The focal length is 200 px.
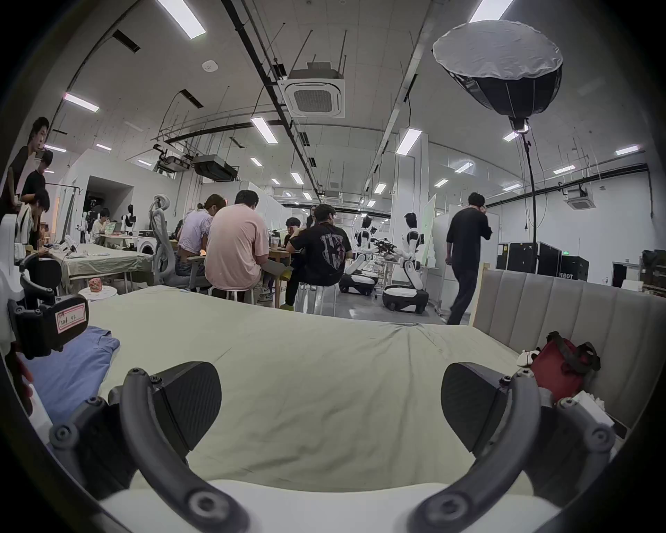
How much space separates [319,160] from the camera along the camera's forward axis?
740.8 cm

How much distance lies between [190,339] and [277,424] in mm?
441

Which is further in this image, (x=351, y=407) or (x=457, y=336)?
(x=457, y=336)

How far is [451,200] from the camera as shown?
7138mm

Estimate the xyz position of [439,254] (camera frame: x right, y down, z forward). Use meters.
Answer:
(1.864, -0.210, 3.131)

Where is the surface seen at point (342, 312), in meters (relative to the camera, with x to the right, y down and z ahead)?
(0.134, 0.619, 2.634)

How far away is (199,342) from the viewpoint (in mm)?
522

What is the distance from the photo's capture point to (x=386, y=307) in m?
3.037

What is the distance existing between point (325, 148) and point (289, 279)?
6424mm

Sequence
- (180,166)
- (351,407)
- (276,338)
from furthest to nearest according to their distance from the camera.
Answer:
(180,166), (276,338), (351,407)

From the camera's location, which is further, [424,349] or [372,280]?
[372,280]

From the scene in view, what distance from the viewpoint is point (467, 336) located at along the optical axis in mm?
800

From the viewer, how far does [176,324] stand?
0.581 metres

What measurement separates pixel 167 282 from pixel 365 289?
3.245m

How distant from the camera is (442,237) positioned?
307.8cm

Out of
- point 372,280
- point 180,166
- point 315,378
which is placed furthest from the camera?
point 180,166

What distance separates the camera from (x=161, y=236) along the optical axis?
124.6 centimetres

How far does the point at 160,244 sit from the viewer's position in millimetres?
1290

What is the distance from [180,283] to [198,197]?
21.386 ft

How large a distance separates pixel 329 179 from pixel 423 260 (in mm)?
6267

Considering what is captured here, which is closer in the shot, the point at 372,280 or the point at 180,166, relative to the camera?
the point at 372,280

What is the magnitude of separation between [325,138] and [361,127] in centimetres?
146.1

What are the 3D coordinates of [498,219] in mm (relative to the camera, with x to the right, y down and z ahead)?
(2817, -799, 2514)
